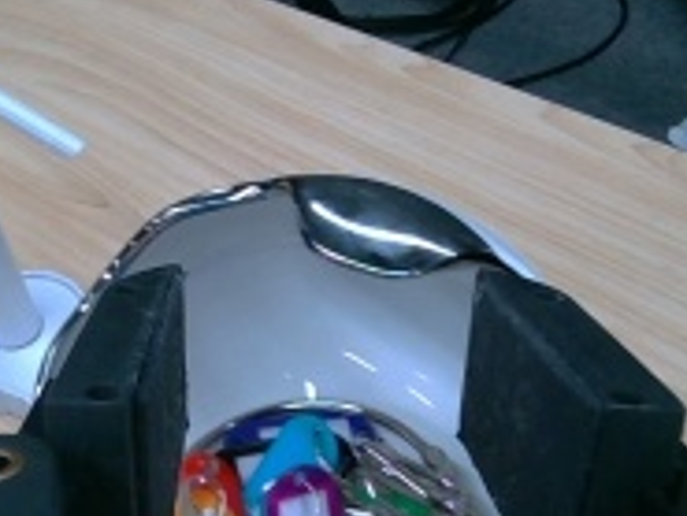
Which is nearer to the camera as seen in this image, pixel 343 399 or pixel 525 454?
pixel 525 454

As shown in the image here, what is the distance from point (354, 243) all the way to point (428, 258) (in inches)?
0.66

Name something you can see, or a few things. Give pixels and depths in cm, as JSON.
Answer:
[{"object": "shiny steel bowl", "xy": [369, 228], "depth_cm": 18.3}]

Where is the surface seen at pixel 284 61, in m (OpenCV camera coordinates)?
(-0.032, -0.104, 0.434)

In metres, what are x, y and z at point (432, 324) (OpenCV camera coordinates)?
(0.024, 0.019, 0.228)

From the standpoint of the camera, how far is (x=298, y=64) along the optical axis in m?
0.43

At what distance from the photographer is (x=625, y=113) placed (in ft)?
4.72

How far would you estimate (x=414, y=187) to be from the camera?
1.201 ft

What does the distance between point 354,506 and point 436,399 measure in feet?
0.14

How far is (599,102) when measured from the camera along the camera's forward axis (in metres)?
1.46

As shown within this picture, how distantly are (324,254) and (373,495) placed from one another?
0.07 meters

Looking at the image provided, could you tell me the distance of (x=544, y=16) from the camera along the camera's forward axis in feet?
5.38

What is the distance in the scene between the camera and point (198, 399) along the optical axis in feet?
0.79

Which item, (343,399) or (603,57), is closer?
(343,399)

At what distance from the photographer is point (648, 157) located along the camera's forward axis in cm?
37.4

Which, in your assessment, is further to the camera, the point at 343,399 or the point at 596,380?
the point at 343,399

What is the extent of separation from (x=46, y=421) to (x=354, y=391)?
17.3 centimetres

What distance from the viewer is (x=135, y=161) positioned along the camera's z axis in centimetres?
38.4
